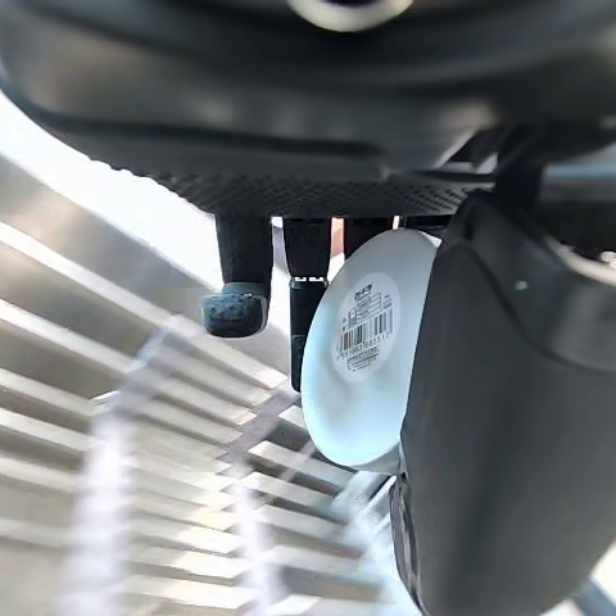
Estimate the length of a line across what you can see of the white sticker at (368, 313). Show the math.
Physical span ≈ 2.7 cm
Edge pixels: (360, 380), (374, 273)
Span in the image = sqrt((374 - 360)^2 + (380 - 273)^2) = 108 px
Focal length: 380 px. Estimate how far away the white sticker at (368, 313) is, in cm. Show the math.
Distance from the camera = focal length * physical span / span in the image = 380 * 2.7 / 108 = 9.5 cm
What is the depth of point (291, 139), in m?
0.049
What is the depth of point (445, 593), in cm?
6.7
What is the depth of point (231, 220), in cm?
13.1
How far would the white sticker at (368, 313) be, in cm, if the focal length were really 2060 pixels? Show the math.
Distance from the camera = focal length * physical span / span in the image = 2060 * 2.7 / 108 = 51.5 cm
